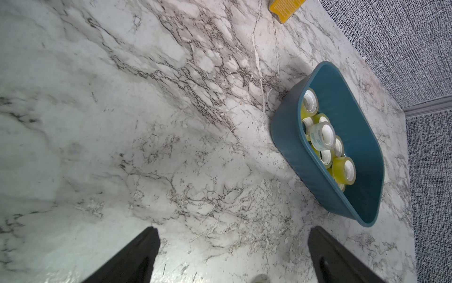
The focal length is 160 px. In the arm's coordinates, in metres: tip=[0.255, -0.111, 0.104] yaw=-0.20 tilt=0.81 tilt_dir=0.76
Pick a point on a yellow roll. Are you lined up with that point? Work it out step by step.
Yellow roll: pixel (344, 170)
Where the gripper would land if lowered straight down: (186, 206)
Gap right in the picture ≈ 0.266 m
Gap up in the picture ≈ 0.038 m
Picture right, in the arm's axes = (cos(yaw), sin(yaw)) = (cos(-0.20), sin(-0.20)) = (0.980, -0.199)
Picture up, in the arm's axes = (-sin(yaw), cos(yaw)) = (0.199, 0.980)
Move = gap right × picture right + gap up × picture up = 0.266 × (0.980, -0.199) + 0.038 × (0.199, 0.980) = (0.268, -0.016) m
Goal = tip + move = (0.255, -0.111) + (0.268, -0.016) = (0.523, -0.127) m
Length of the move = √(0.268² + (-0.016)²) = 0.268 m
Lined up (within 0.02 m)? 0.268 ≥ 0.02, so no
